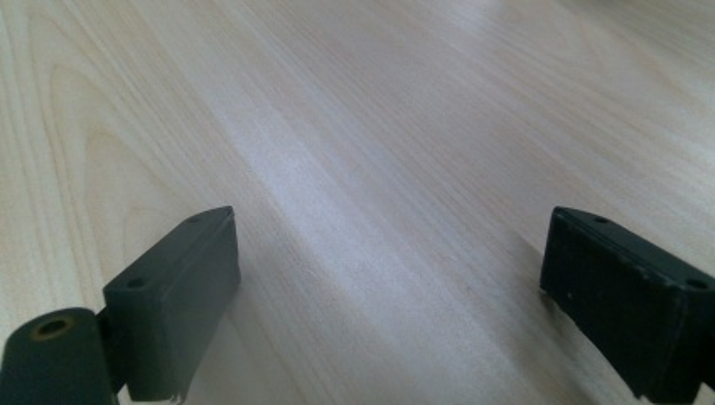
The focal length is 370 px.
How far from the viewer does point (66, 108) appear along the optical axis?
0.440 feet

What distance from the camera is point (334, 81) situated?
13.9 cm

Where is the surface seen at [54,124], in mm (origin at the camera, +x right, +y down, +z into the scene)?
(-108, -28, 131)

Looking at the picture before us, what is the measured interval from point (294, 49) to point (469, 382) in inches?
5.19

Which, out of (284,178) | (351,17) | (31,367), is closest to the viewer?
(31,367)

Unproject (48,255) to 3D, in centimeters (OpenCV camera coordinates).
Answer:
(-9.0, 1.6, 10.6)

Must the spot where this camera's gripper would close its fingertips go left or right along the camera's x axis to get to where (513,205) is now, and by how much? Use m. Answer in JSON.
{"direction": "right", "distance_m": 0.039}

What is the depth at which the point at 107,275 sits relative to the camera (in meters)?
0.103

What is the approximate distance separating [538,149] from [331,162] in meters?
0.070

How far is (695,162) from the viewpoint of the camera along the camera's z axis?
4.68 inches

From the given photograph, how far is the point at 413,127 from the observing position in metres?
0.128

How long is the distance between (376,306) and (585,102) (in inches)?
4.19

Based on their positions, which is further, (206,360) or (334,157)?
(334,157)

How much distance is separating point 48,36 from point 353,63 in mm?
130

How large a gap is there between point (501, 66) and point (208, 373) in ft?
0.467

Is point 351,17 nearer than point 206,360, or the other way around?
point 206,360

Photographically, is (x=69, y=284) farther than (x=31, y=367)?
Yes

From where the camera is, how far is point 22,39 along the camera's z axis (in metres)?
0.153

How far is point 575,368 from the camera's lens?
90 mm

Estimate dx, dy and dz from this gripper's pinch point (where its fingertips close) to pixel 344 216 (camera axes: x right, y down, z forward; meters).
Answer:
(-0.012, -0.002, -0.001)

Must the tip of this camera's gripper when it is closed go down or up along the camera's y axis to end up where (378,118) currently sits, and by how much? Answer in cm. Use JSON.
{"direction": "up", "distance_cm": 3.6}

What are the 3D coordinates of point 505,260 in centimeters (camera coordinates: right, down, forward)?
(4.2, 1.7, 10.4)

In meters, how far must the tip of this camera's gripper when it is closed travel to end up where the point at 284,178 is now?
0.036

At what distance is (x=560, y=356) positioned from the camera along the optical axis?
0.092 metres

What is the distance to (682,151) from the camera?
0.121 m

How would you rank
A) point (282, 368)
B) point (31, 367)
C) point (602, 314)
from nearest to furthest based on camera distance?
point (31, 367) → point (602, 314) → point (282, 368)

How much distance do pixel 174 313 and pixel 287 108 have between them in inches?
3.50
